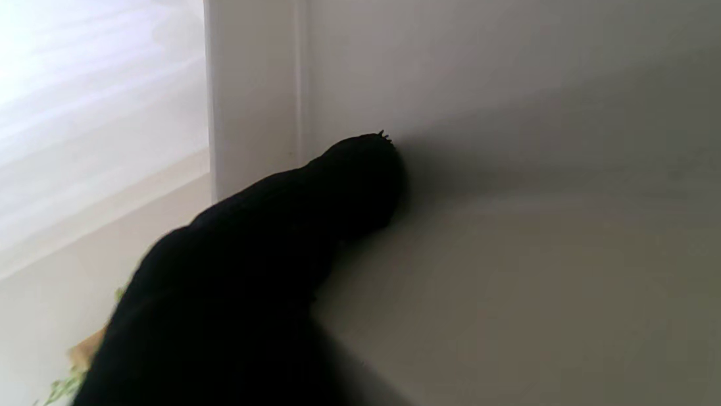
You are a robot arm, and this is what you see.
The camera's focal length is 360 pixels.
how far is it pixel (252, 156) to pixel (306, 41)
[mm] Tell me briefly. -> Pixel (252, 156) and pixel (306, 41) are 54 mm apart.
how far is it pixel (75, 260) to pixel (142, 237)
[mm] Tell me briefly. -> Pixel (75, 260) and pixel (142, 237) are 45 mm apart.
how far is it pixel (104, 151) to pixel (39, 189)
[mm] Tell me briefly. -> Pixel (104, 151) and pixel (39, 189) are 49 mm apart.
which of pixel (306, 41) and pixel (19, 329) does the camera see from farther away
Answer in a sentence. -> Ranking pixel (306, 41) and pixel (19, 329) by depth, the farther comes out as pixel (19, 329).
Tell me the distance from the viewpoint to pixel (104, 151). [mm] Tell me briefly. -> The image puts pixel (104, 151) at a depth of 274 mm.
Looking at this photo, what's the depth of pixel (142, 237)? [mm] Answer in a sentence. -> In this image, the depth of pixel (142, 237) is roughly 279 mm.
Which has the larger depth value, pixel (252, 156) or pixel (75, 260)? Answer in a sentence. -> Between pixel (252, 156) and pixel (75, 260), the greater distance from the camera belongs to pixel (75, 260).
Where along the depth axis is pixel (39, 189), counting from the camera? [mm] Tell me briefly. -> Measured from the camera, pixel (39, 189) is 255 mm away.
